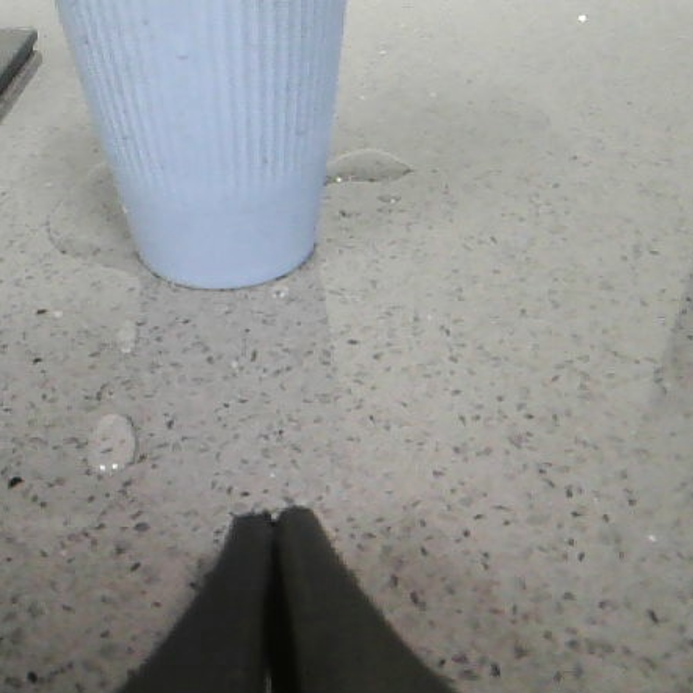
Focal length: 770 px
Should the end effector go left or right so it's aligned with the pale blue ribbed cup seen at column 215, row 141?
left

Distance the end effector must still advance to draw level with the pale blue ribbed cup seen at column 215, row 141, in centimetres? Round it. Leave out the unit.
10

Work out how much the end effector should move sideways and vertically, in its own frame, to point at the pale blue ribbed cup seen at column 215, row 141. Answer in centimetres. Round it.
left by 2 and up by 5

